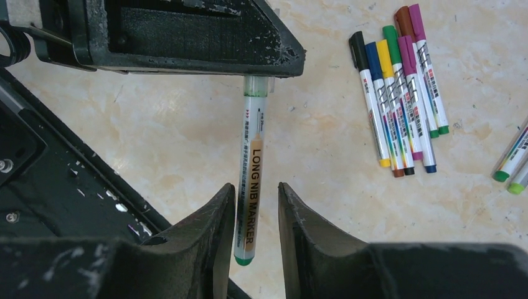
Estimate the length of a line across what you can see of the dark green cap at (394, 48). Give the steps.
Physical size ~ 4.1 cm
Opposite edges: (388, 25), (398, 62)
Size in the image = sqrt((398 - 388)**2 + (62 - 25)**2) = 38 px
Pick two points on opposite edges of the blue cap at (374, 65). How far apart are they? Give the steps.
Physical size ~ 3.8 cm
Opposite edges: (370, 43), (377, 79)
Size in the image = sqrt((377 - 370)**2 + (79 - 43)**2) = 37 px
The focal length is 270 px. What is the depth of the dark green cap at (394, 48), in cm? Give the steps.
Distance from the camera = focal length * physical size / size in the image = 270 * 4.1 / 38 = 29.1 cm
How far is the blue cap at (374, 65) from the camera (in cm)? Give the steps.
Distance from the camera = focal length * physical size / size in the image = 270 * 3.8 / 37 = 27.7 cm
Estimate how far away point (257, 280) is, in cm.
25.5
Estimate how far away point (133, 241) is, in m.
0.257
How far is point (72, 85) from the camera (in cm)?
27.8
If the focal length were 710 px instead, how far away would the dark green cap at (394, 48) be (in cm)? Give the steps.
Distance from the camera = focal length * physical size / size in the image = 710 * 4.1 / 38 = 76.6 cm
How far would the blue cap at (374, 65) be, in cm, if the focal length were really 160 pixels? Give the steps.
Distance from the camera = focal length * physical size / size in the image = 160 * 3.8 / 37 = 16.4 cm
